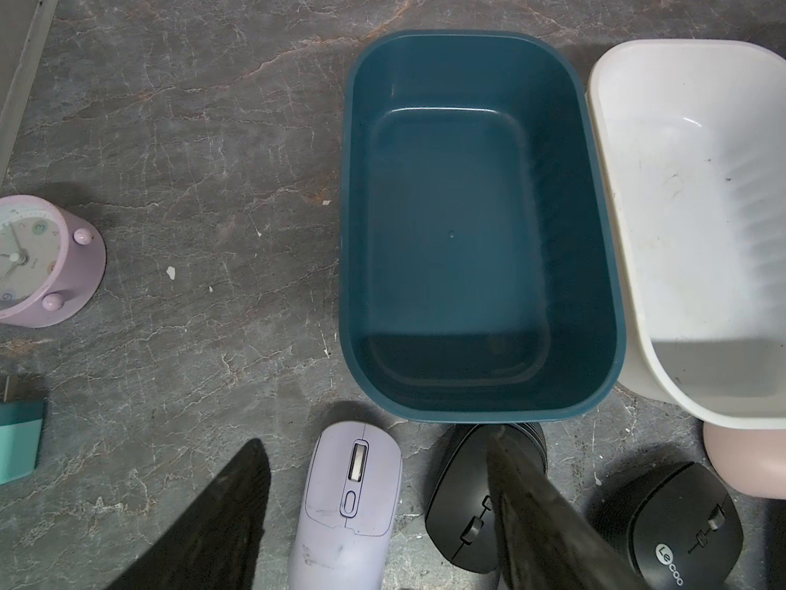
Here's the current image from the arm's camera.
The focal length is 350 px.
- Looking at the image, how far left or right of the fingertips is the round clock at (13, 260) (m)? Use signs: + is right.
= -0.254
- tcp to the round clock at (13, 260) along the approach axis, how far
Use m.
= 0.154
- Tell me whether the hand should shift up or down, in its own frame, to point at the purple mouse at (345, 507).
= down
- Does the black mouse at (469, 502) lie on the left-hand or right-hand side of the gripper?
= right
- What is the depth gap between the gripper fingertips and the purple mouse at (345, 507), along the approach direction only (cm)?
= 5.7
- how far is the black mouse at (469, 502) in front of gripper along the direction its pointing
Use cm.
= 6.4
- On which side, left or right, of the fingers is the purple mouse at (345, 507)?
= left
